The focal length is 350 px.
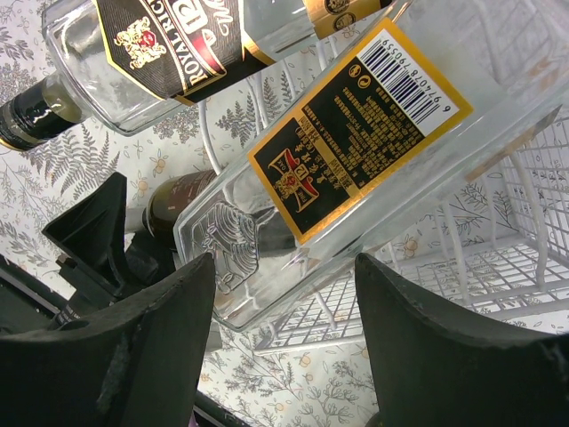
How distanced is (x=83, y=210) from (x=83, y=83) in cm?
17.4

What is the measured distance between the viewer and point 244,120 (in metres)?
0.354

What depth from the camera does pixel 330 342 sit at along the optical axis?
0.213 metres

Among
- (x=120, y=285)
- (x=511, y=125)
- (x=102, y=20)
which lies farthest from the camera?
(x=120, y=285)

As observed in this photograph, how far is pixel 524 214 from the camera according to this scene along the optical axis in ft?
0.962

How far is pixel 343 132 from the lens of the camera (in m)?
0.132

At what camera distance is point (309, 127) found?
0.138 m

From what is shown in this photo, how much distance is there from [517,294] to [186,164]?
32.1 cm

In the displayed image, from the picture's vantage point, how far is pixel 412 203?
12.9 centimetres

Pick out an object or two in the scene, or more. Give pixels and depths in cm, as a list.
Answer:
- black label [169,52]: 14.9 cm

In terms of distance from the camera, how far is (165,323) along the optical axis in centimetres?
8.8

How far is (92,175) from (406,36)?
0.408 meters

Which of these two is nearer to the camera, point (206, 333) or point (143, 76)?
point (206, 333)

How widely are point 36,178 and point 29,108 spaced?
309 millimetres

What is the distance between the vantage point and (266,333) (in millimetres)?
380

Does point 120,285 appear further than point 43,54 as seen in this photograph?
No

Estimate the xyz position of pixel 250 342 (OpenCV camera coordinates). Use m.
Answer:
(-0.042, 0.140, 0.390)

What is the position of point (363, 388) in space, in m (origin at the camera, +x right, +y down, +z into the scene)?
(0.078, 0.178, 0.360)
